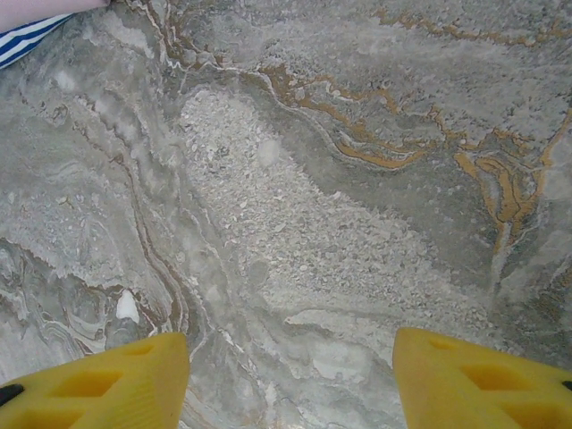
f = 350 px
1. How far left or right, up or down, and forward or back must the fingertips move to reach the striped cloth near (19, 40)? A rough figure will do.
213 mm to the left; 80 mm up; 239 mm forward
